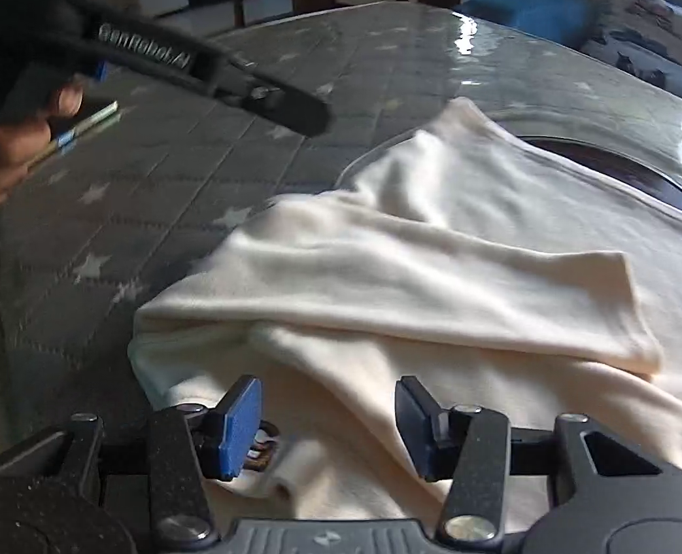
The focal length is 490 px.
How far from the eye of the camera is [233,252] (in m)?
0.239

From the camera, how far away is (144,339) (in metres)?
0.215

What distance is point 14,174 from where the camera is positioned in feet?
0.545

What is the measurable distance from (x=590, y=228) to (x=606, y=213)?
0.97 inches

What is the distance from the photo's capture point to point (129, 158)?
378 millimetres

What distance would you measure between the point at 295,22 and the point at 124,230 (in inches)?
20.61

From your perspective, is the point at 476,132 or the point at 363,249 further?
the point at 476,132

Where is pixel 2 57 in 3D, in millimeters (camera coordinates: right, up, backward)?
(-124, 80, -132)

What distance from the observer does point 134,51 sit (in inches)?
5.42

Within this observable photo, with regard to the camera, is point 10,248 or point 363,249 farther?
point 10,248

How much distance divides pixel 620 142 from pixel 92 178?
458 mm

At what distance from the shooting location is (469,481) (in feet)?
0.228

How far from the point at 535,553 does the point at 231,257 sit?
20.6 centimetres

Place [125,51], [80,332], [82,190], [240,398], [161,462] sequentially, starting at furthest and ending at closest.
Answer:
[82,190] > [80,332] > [125,51] > [240,398] > [161,462]

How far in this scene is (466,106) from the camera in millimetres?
370

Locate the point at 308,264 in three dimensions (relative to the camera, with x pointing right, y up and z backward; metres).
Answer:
(-0.016, 0.006, -0.238)

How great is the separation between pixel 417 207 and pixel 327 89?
0.221m

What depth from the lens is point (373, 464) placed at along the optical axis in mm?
177

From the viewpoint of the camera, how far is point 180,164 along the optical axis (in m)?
0.363

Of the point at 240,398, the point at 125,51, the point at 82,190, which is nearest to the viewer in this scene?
the point at 240,398

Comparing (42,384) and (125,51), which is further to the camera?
(42,384)

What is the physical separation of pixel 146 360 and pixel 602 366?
0.204 metres

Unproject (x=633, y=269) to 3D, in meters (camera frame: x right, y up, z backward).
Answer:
(0.175, 0.004, -0.253)
